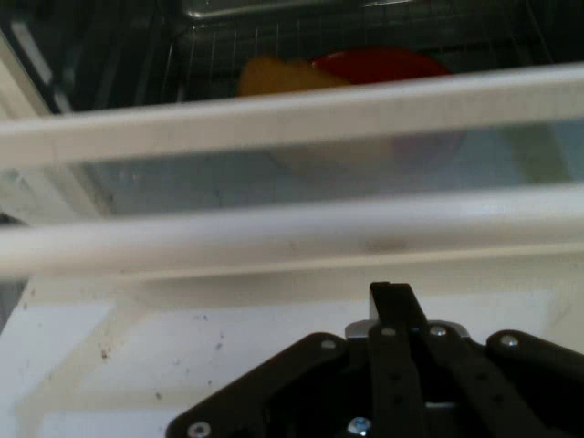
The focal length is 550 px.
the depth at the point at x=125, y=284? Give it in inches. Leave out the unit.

20.0

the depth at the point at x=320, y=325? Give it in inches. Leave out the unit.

17.9

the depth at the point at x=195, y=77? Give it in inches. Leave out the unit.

26.2

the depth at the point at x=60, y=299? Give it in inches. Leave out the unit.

20.0

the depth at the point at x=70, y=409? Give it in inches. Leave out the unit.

17.5

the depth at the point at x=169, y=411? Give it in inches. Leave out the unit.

17.1

